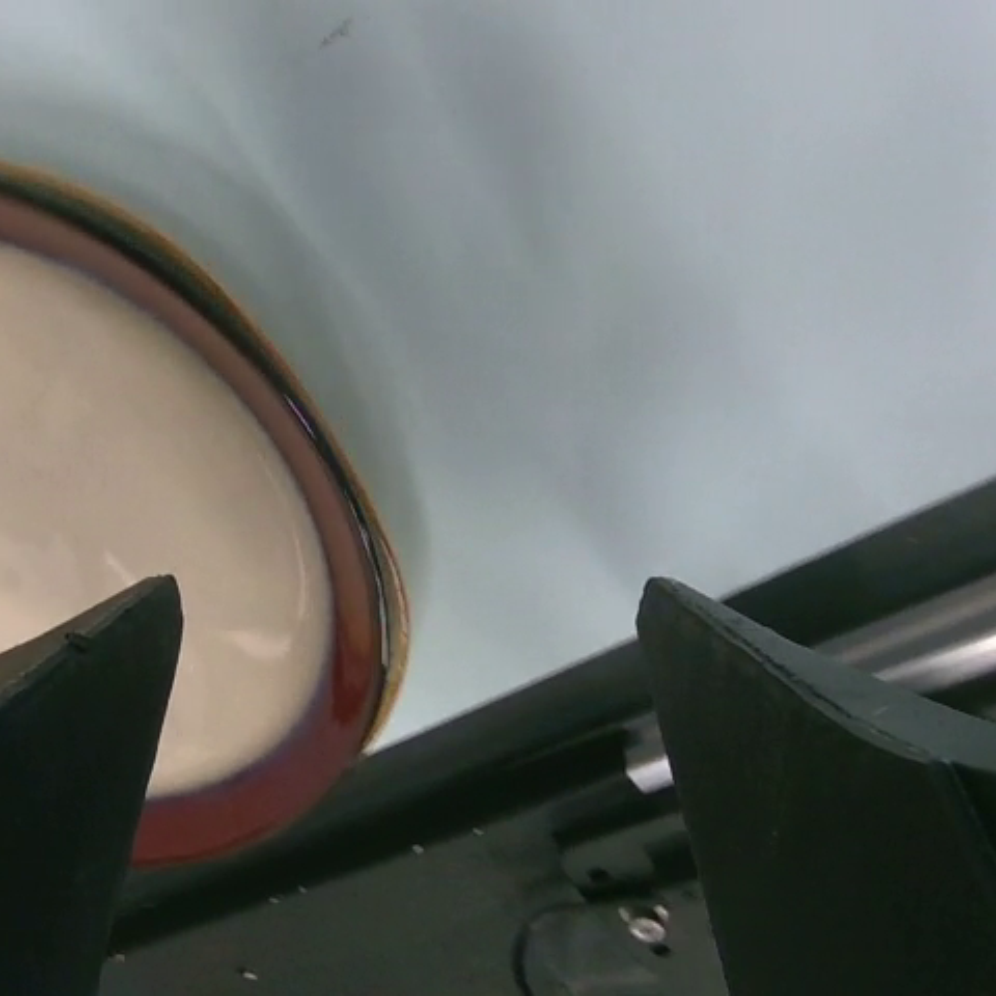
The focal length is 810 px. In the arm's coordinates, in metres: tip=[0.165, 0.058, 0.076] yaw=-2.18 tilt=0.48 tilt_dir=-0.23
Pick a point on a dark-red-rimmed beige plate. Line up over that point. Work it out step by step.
Dark-red-rimmed beige plate: at (13, 413)
Going straight down, the gripper lands at: (452, 453)
Error right in the image ≈ -0.111 m
Error up in the image ≈ 0.009 m
Image right, in the arm's axes = (cos(yaw), sin(yaw)) = (cos(-2.18), sin(-2.18)) = (-0.572, -0.820)
Image up, in the arm's axes = (-sin(yaw), cos(yaw)) = (0.820, -0.572)
Move = error right × image right + error up × image up = -0.111 × (-0.572, -0.820) + 0.009 × (0.820, -0.572) = (0.071, 0.086) m
Target = tip + move = (0.165, 0.058) + (0.071, 0.086) = (0.236, 0.144) m
Length of the move = √(0.071² + 0.086²) = 0.112 m
Lined up already (within 0.02 m)? 0.112 ≥ 0.02, so no
